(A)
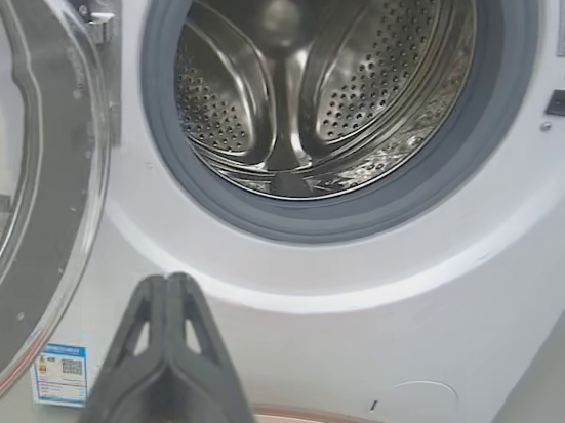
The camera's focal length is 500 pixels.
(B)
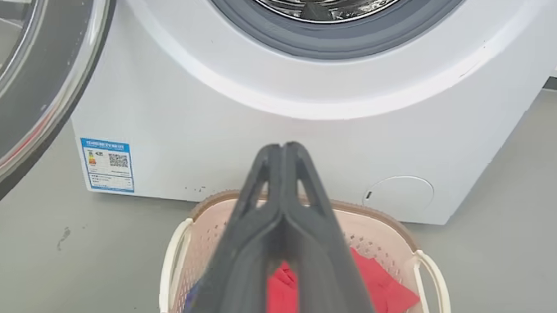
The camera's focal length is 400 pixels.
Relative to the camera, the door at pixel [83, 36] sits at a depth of 27.8 cm.
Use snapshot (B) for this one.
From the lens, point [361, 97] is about 52.8 cm away.
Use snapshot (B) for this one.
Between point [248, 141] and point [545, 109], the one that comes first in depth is point [248, 141].
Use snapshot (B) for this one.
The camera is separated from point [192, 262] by 50.6 cm.
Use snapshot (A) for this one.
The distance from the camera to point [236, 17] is 79.2 cm.
